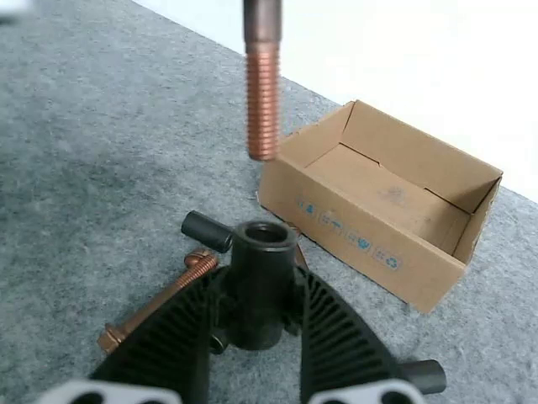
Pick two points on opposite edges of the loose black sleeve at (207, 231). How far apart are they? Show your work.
True span ≈ 1.7 cm
Edge pixels: (202, 243), (213, 220)
Span in the image = √((213 - 202)² + (243 - 220)²) = 25 px
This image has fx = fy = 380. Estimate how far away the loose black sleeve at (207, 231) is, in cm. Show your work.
Distance from the camera = focal length × true span / span in the image = 380 × 1.7 / 25 = 25.8 cm
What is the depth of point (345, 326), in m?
0.095
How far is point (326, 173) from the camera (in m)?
0.355
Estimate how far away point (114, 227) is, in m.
0.255
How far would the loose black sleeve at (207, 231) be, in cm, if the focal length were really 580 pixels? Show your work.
Distance from the camera = focal length × true span / span in the image = 580 × 1.7 / 25 = 39.4 cm
